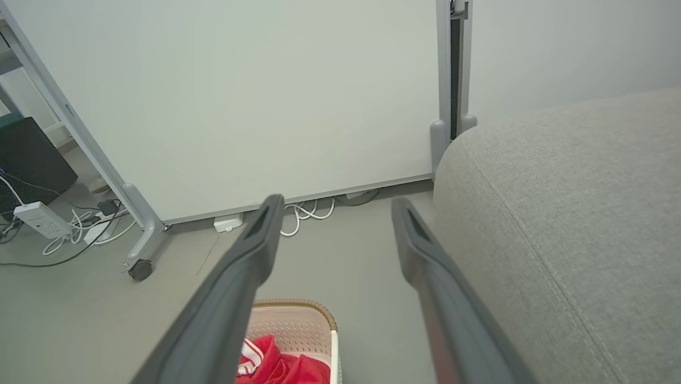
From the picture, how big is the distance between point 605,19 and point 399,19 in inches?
18.23

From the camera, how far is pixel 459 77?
653mm

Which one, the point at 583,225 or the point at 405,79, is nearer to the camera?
the point at 583,225

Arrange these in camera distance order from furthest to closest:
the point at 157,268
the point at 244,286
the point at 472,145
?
1. the point at 157,268
2. the point at 472,145
3. the point at 244,286

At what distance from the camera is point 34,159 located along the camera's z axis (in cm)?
150.8

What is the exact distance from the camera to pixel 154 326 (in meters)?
0.66

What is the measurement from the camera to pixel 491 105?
0.69 m

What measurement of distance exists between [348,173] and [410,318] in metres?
0.42

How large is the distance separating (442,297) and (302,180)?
2.536ft

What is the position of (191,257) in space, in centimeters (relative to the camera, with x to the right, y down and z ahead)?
(-47.4, 20.9, 84.8)

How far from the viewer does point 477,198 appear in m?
0.33

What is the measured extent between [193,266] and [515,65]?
1029 millimetres

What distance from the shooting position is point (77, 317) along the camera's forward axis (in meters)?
0.74

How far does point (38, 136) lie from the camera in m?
1.55

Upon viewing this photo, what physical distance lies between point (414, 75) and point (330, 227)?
0.48 metres

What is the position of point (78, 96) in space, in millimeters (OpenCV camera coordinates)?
(-689, -250, 675)

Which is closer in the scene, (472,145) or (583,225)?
(583,225)

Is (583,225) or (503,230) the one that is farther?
(503,230)

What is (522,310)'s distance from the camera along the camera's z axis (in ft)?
0.74

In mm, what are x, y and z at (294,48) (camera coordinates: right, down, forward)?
(-108, -330, 616)

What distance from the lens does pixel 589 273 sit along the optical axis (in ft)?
0.64

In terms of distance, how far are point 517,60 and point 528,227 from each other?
1.830 feet

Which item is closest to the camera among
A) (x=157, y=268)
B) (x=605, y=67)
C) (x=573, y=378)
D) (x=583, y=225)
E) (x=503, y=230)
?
(x=573, y=378)
